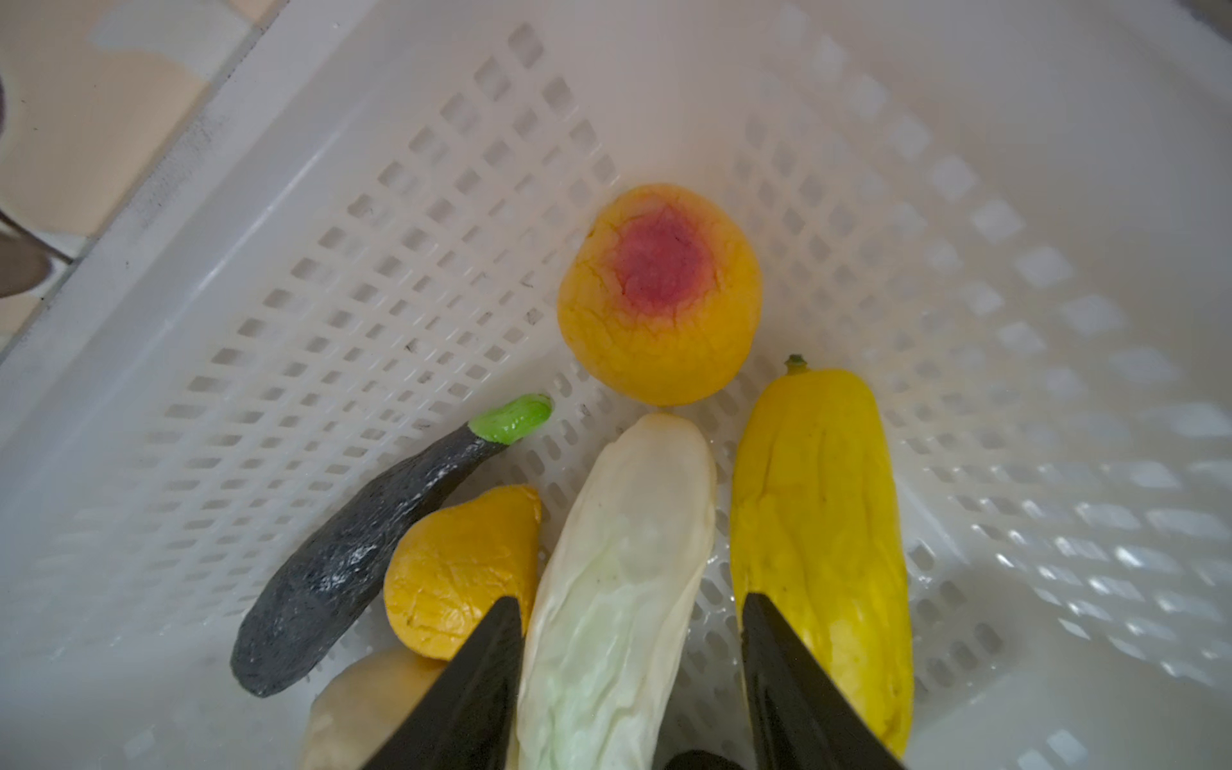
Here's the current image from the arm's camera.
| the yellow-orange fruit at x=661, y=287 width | 5.6 centimeters |
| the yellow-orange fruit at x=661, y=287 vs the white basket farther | the yellow-orange fruit |
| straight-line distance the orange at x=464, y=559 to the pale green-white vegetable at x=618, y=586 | 5.0 centimeters |
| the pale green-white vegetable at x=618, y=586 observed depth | 13.2 centimeters |
